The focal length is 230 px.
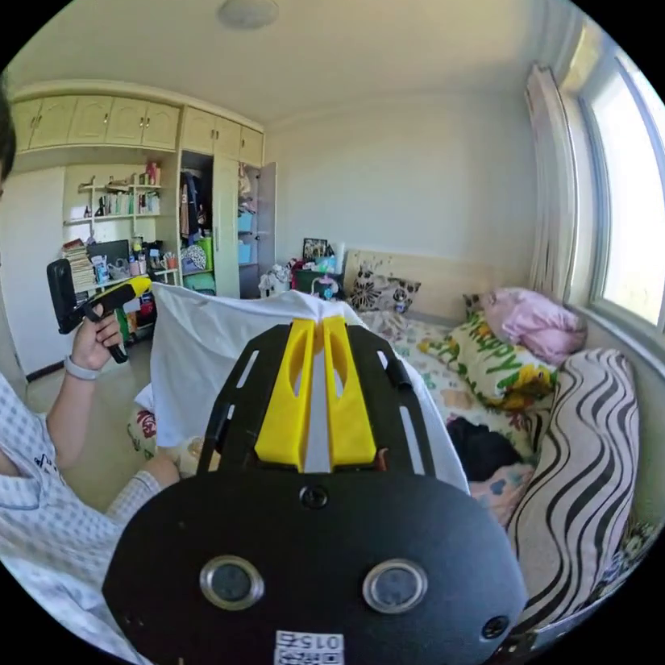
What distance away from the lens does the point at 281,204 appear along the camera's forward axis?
2671 millimetres

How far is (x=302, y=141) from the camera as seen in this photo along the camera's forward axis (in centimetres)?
224.2

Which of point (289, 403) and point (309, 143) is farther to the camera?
point (309, 143)

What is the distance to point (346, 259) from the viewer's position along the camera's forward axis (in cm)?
249.1

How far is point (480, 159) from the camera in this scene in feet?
5.107

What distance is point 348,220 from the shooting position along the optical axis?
7.799 feet

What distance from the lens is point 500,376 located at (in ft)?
3.093

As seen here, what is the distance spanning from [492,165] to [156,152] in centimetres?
343.9

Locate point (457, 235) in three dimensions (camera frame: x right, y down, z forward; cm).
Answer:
(123.9, -92.4, 192.2)

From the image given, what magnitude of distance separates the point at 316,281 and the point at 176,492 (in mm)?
2347

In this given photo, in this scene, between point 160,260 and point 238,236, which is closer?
point 160,260

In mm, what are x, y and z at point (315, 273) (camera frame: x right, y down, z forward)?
(-175, -620, 2336)

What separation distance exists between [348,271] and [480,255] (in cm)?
139.9

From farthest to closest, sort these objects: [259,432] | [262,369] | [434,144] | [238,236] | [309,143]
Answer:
[238,236] > [309,143] > [434,144] > [262,369] > [259,432]

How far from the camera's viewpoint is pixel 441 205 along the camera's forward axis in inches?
74.83

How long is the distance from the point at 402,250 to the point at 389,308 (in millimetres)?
671

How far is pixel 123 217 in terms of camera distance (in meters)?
1.560

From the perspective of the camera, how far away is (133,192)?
1.563 metres

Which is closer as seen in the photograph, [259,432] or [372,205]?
[259,432]

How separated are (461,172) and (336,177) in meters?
1.373

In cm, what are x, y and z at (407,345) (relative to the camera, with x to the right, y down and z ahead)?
(54.6, 9.5, 160.8)

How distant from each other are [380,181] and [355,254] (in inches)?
33.53

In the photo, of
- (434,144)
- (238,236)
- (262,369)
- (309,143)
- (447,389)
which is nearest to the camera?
(262,369)
